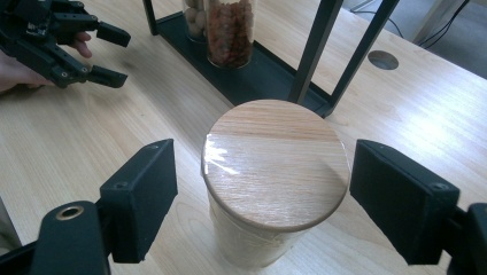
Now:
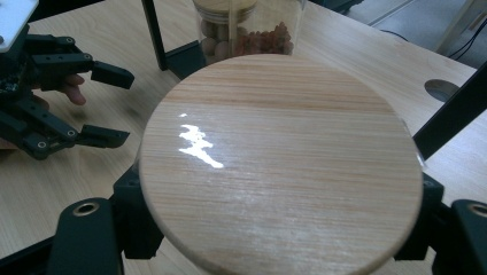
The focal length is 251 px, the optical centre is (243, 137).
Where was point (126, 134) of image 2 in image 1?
[125, 76]
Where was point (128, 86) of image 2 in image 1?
[125, 44]
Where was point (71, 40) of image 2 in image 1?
[81, 4]
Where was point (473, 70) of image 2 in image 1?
[411, 45]
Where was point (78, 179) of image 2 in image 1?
[88, 113]
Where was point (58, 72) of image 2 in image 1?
[70, 29]
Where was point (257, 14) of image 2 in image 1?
out of view
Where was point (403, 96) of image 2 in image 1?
hidden
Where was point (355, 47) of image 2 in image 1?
hidden
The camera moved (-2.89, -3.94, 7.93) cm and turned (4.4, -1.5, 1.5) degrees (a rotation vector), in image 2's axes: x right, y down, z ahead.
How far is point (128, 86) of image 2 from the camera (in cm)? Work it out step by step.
Same point in image 1: (125, 44)
Lens distortion: small
Corrected for the turn = (125, 44) rotated by (-4.4, 1.5, -1.5) degrees = (134, 69)
Disparity in y = 69 − 86 = -17 px
Pixels from centre = 69 − 137 = -68 px
Depth = (focal length × move down − pixels from centre × move ahead) ÷ disparity = (251 × (-3.94) − (-68) × 7.93) ÷ (-17) = (-988.94 − (-539.24)) ÷ (-17) = -449.7 ÷ (-17) = 26.5 cm
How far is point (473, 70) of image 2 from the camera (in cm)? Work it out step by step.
Same point in image 1: (411, 45)
Lens distortion: small
Corrected for the turn = (411, 45) rotated by (-4.4, 1.5, -1.5) degrees = (414, 61)
Disparity in x = 414 − 473 = -59 px
Pixels from centre = 414 − 243 = 171 px
Depth = (focal length × move right − pixels from centre × move ahead) ÷ disparity = (251 × (-2.89) − 171 × 7.93) ÷ (-59) = (-725.39 − 1356.03) ÷ (-59) = -2081.42 ÷ (-59) = 35.3 cm
